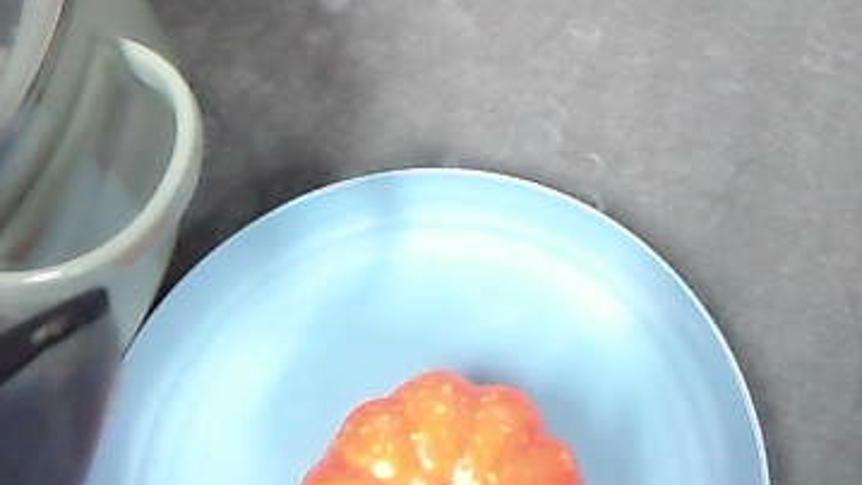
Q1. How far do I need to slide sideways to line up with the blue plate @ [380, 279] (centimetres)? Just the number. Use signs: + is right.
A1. -4.0

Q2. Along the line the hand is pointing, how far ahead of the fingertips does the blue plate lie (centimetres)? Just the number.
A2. 20.4

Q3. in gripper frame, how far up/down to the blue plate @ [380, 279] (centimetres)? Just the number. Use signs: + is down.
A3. 11.3

